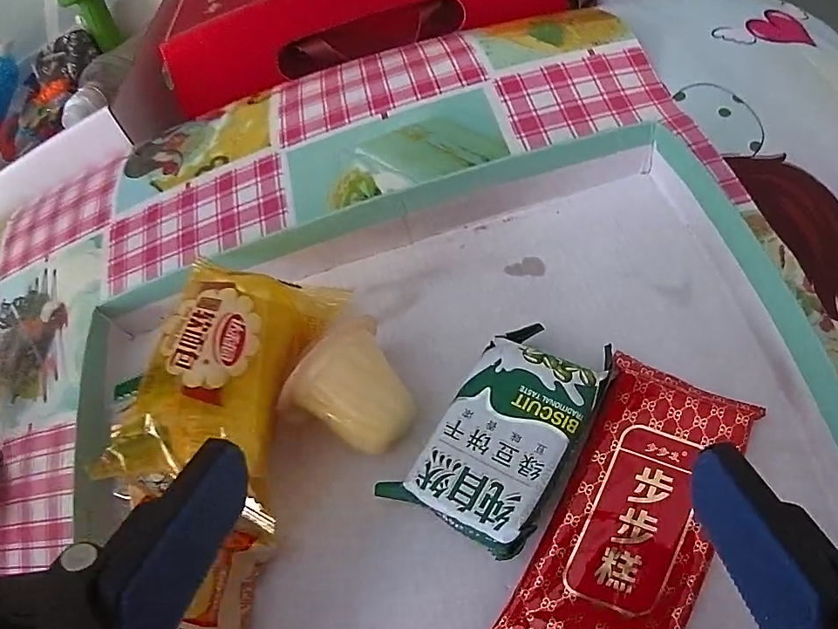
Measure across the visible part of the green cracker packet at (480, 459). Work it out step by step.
Real size: about 6.4 cm
Opposite edges: (447, 523), (538, 349)
Size in the image = sqrt((538 - 447)^2 + (523 - 349)^2) = 196 px
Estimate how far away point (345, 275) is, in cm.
24.4
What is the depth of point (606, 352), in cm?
19.9
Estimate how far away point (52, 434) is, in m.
0.225
